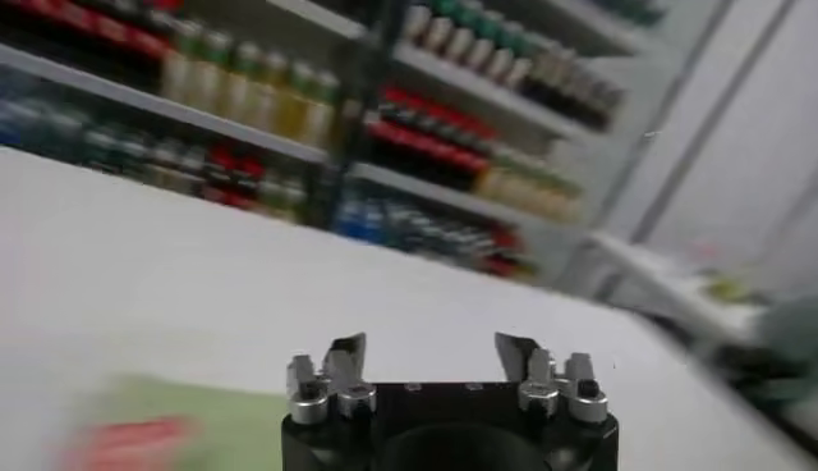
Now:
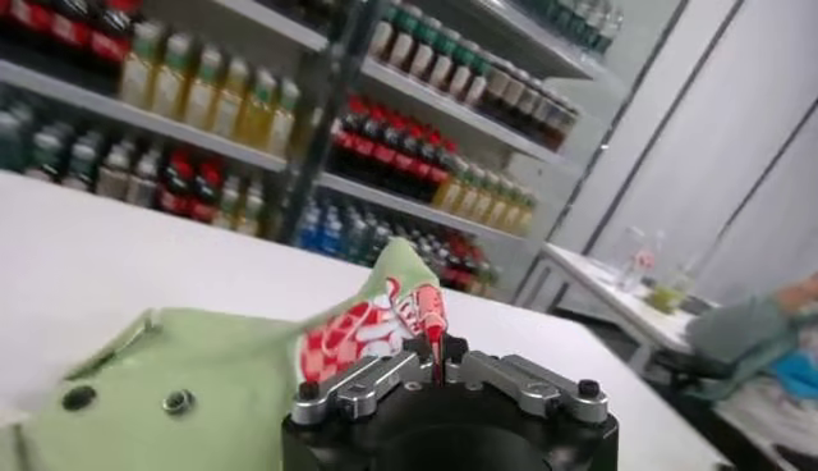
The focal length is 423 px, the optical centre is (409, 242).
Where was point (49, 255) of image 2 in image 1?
[92, 242]
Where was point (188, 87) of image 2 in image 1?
[228, 82]
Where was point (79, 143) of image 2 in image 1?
[129, 141]
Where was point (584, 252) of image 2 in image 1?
[634, 241]
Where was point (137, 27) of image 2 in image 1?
[180, 25]
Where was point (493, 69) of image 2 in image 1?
[534, 51]
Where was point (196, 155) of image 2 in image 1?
[237, 149]
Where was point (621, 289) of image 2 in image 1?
[678, 281]
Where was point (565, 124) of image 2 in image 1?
[610, 106]
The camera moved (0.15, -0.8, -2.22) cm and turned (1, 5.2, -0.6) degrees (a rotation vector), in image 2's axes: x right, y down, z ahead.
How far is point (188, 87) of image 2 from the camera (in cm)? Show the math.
Same point in image 1: (228, 82)
Lens distortion: small
Corrected for the turn = (228, 82) rotated by (-1, -5.2, 0.6) degrees = (184, 81)
Shift in y = 81 - 87 = -6 px, too small to triangulate
Estimated depth: about 110.6 cm
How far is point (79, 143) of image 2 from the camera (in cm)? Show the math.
Same point in image 1: (129, 141)
Lens distortion: small
Corrected for the turn = (129, 141) rotated by (-1, -5.2, 0.6) degrees = (73, 139)
Shift in x = 73 - 79 = -6 px, too small to triangulate
Estimated depth: about 109.4 cm
